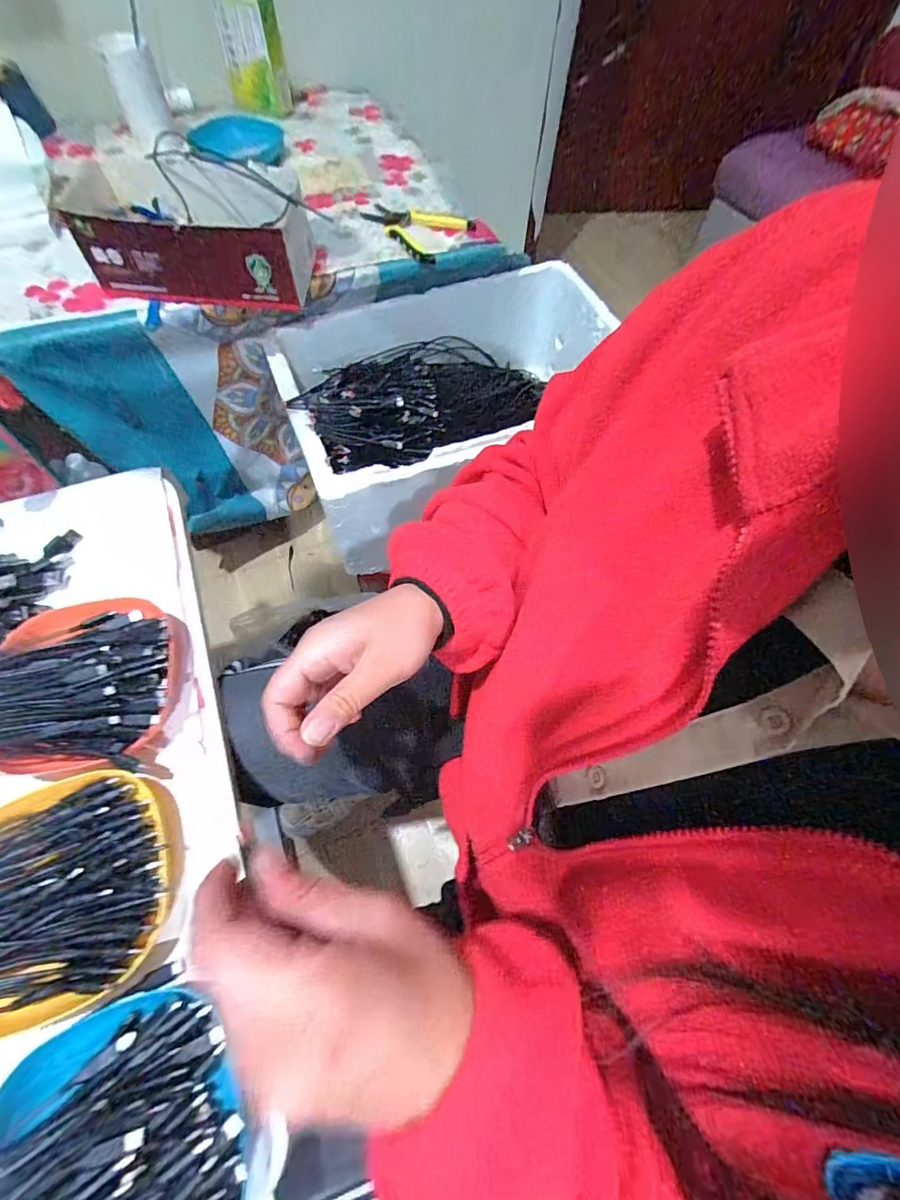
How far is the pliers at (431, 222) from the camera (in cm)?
70.8
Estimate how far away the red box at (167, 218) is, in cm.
58.0
